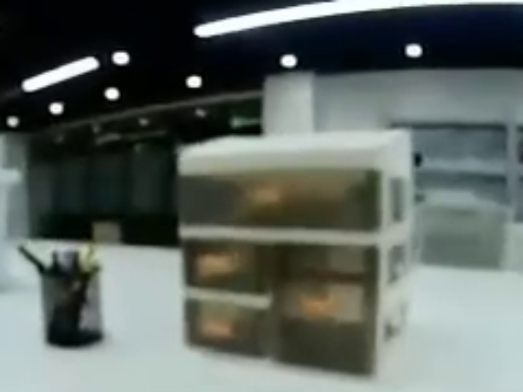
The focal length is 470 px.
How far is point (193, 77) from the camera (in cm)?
549.7
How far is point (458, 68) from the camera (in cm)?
476.0
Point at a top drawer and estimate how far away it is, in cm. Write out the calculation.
Position in the image: (320, 200)
Edges: (281, 171), (281, 226)
Span in the image = 226 - 171 = 55 px
Physical span ≈ 5.4 cm
Depth = focal length · physical span / span in the image = 470 · 5.4 / 55 = 46.1 cm
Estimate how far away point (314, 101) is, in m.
5.651
